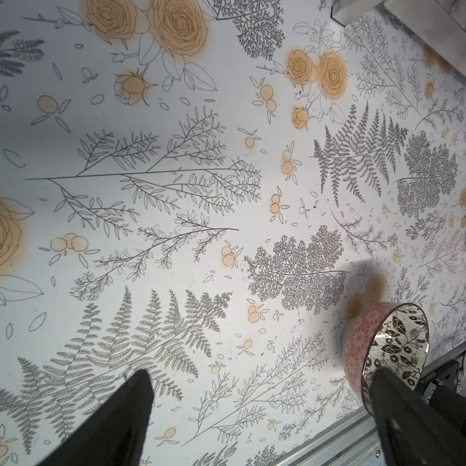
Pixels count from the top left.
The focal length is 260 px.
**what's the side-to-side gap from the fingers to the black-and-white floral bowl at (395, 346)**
Right 17.0 centimetres.

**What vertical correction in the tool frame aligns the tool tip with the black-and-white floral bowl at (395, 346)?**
Down 17.9 centimetres.

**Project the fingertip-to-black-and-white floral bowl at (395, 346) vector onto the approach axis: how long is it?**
16.8 centimetres.

